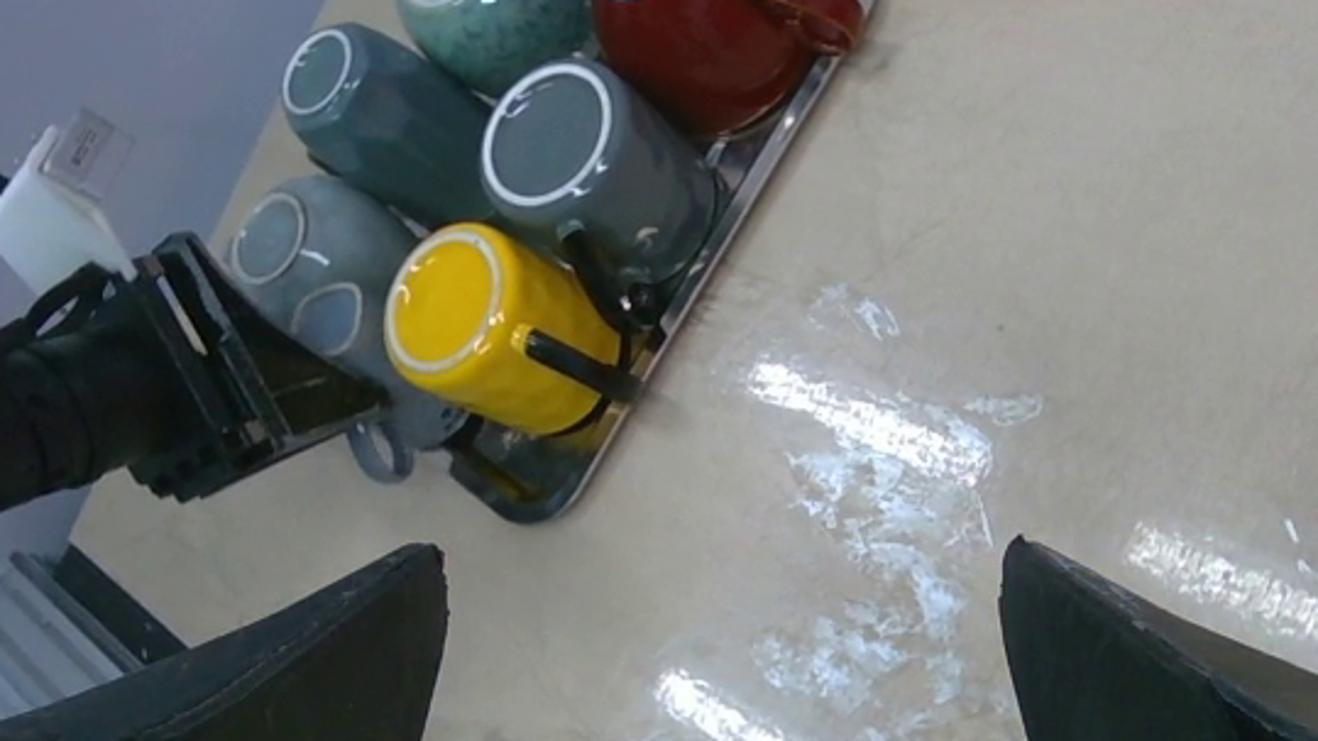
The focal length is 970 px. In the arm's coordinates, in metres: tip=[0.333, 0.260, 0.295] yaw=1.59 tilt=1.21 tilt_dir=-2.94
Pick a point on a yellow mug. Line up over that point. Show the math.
Yellow mug: at (495, 328)
Where the gripper would land: (1018, 668)
Error right in the picture ≈ -0.200 m
Error up in the picture ≈ 0.149 m
Picture right, in the arm's axes = (cos(yaw), sin(yaw)) = (cos(1.59), sin(1.59)) = (-0.019, 1.000)
Picture up, in the arm's axes = (-sin(yaw), cos(yaw)) = (-1.000, -0.019)
Move = error right · picture right + error up · picture up = -0.200 · (-0.019, 1.000) + 0.149 · (-1.000, -0.019) = (-0.145, -0.203) m
Goal = tip + move = (0.333, 0.260) + (-0.145, -0.203) = (0.188, 0.057) m
Length of the move = √((-0.145)² + (-0.203)²) = 0.249 m
Lined up to begin with (within 0.02 m)? 0.249 ≥ 0.02, so no
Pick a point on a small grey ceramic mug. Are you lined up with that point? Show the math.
Small grey ceramic mug: at (580, 162)
Where the gripper would land: (1018, 668)
Error right in the picture ≈ -0.155 m
Error up in the picture ≈ 0.219 m
Picture right, in the arm's axes = (cos(yaw), sin(yaw)) = (cos(1.59), sin(1.59)) = (-0.019, 1.000)
Picture up, in the arm's axes = (-sin(yaw), cos(yaw)) = (-1.000, -0.019)
Move = error right · picture right + error up · picture up = -0.155 · (-0.019, 1.000) + 0.219 · (-1.000, -0.019) = (-0.216, -0.159) m
Goal = tip + move = (0.333, 0.260) + (-0.216, -0.159) = (0.117, 0.101) m
Length of the move = √((-0.216)² + (-0.159)²) = 0.268 m
Lined up (within 0.02 m)? 0.268 ≥ 0.02, so no
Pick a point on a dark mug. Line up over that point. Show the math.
Dark mug: at (712, 18)
Where the gripper would land: (1018, 668)
Error right in the picture ≈ -0.100 m
Error up in the picture ≈ 0.296 m
Picture right, in the arm's axes = (cos(yaw), sin(yaw)) = (cos(1.59), sin(1.59)) = (-0.019, 1.000)
Picture up, in the arm's axes = (-sin(yaw), cos(yaw)) = (-1.000, -0.019)
Move = error right · picture right + error up · picture up = -0.100 · (-0.019, 1.000) + 0.296 · (-1.000, -0.019) = (-0.294, -0.106) m
Goal = tip + move = (0.333, 0.260) + (-0.294, -0.106) = (0.039, 0.154) m
Length of the move = √((-0.294)² + (-0.106)²) = 0.313 m
Lined up to begin with (within 0.02 m)? 0.313 ≥ 0.02, so no
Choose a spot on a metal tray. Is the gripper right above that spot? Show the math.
Metal tray: at (526, 475)
Where the gripper would land: (1018, 668)
Error right in the picture ≈ -0.245 m
Error up in the picture ≈ 0.108 m
Picture right, in the arm's axes = (cos(yaw), sin(yaw)) = (cos(1.59), sin(1.59)) = (-0.019, 1.000)
Picture up, in the arm's axes = (-sin(yaw), cos(yaw)) = (-1.000, -0.019)
Move = error right · picture right + error up · picture up = -0.245 · (-0.019, 1.000) + 0.108 · (-1.000, -0.019) = (-0.103, -0.247) m
Goal = tip + move = (0.333, 0.260) + (-0.103, -0.247) = (0.230, 0.013) m
Length of the move = √((-0.103)² + (-0.247)²) = 0.268 m
Lined up (within 0.02 m)? 0.268 ≥ 0.02, so no
